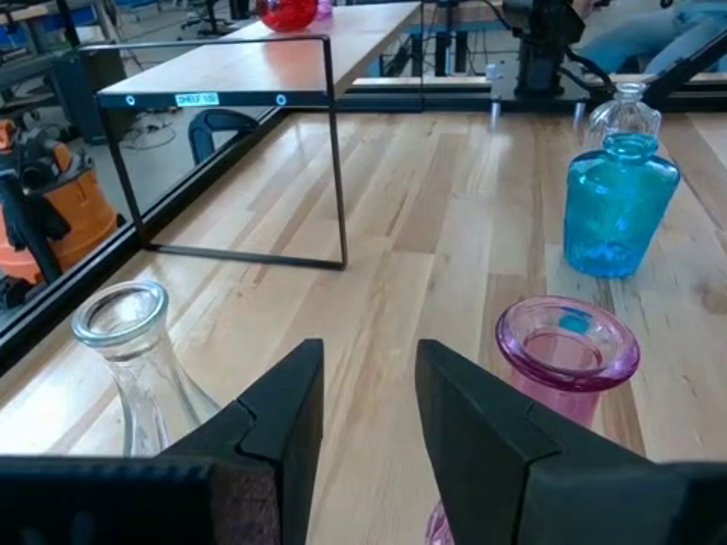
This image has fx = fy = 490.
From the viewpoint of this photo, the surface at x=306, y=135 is 0.69 metres away.
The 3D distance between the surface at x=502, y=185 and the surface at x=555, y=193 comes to 0.05 metres.
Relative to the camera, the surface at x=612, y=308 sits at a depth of 0.36 metres.
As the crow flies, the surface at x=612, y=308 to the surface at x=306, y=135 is 0.47 metres.
